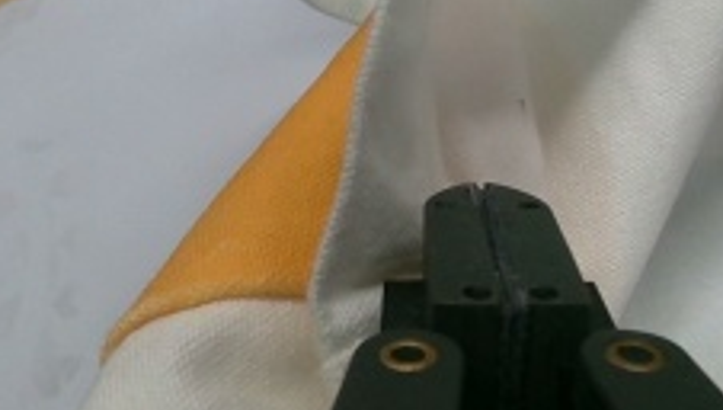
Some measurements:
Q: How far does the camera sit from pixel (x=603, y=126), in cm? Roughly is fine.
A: The camera is 13 centimeters from pixel (x=603, y=126).
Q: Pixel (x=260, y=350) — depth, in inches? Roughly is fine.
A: 3 inches or so.
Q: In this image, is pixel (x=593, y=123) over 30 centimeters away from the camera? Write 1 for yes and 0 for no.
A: 0
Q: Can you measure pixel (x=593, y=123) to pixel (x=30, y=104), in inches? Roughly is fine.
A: The distance is about 8 inches.
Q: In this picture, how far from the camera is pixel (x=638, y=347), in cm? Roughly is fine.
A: About 7 centimeters from the camera.
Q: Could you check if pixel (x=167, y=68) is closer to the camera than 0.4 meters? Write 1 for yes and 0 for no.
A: 1
